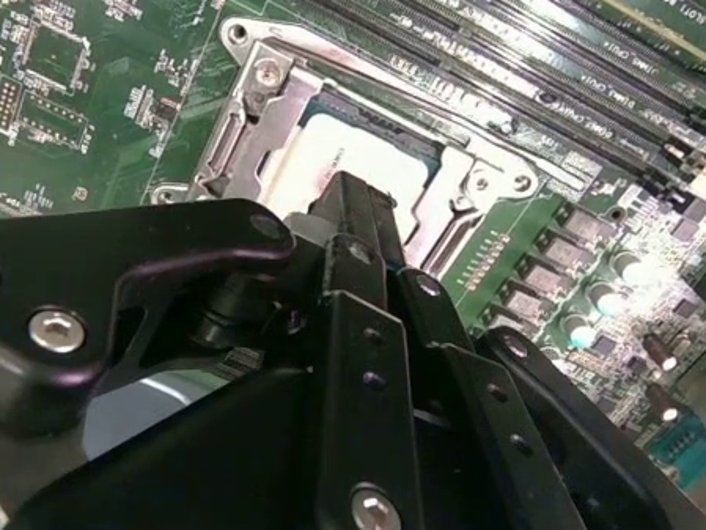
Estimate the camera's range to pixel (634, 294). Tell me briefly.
Roughly 21 cm.

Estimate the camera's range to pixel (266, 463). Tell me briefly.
Roughly 7 cm.

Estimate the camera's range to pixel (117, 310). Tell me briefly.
Roughly 8 cm.

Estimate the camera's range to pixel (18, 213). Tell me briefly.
Roughly 20 cm.

